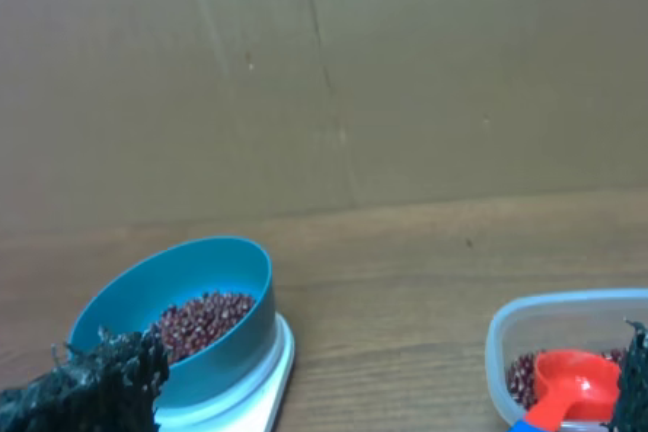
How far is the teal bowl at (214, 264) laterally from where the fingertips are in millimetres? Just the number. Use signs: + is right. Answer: -186
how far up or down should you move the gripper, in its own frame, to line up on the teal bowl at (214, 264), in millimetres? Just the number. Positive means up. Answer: -200
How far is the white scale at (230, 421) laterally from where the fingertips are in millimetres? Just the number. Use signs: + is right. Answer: -134
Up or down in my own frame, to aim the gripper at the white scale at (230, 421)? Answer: down
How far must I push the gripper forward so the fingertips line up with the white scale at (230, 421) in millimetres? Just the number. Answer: 190
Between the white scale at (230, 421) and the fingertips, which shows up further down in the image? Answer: the white scale at (230, 421)
